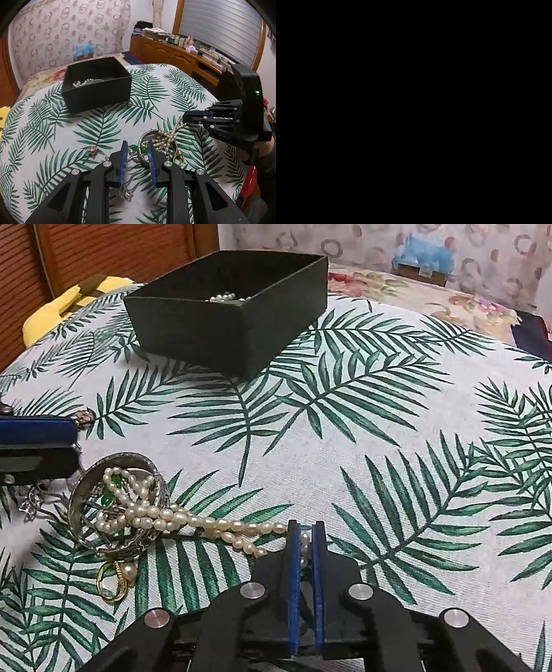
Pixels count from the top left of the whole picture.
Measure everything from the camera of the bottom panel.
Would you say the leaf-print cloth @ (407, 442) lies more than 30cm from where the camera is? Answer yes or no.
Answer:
No
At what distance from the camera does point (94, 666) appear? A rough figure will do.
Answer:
Depth: 5cm.
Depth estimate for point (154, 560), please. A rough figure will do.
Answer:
13cm or so.
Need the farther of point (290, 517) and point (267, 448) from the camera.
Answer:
That's point (267, 448).
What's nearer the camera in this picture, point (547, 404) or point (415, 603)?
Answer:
Point (415, 603) is nearer the lens.
